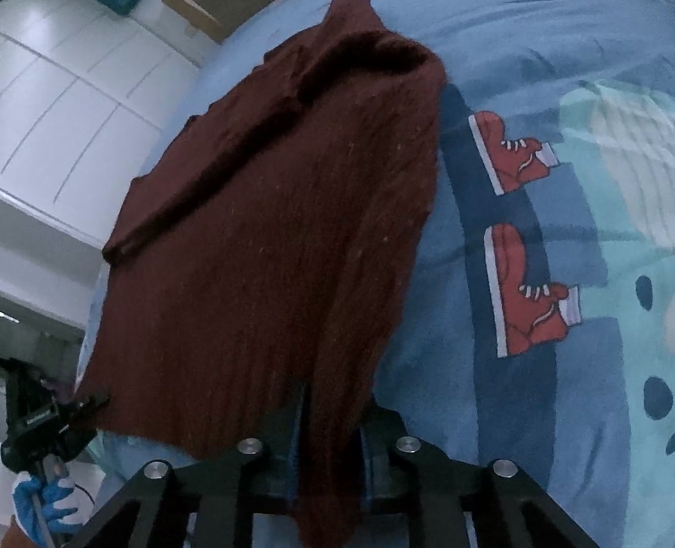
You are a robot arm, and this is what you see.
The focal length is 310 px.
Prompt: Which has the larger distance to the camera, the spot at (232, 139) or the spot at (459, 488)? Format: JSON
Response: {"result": "spot at (232, 139)"}

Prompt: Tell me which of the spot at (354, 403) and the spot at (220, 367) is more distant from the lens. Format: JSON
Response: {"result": "spot at (220, 367)"}

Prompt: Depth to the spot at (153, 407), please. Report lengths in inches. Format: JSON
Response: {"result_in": 7.0}

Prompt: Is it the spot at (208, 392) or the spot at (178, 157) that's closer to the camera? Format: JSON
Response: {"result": "spot at (208, 392)"}

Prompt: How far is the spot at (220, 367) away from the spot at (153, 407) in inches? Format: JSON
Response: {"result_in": 3.5}

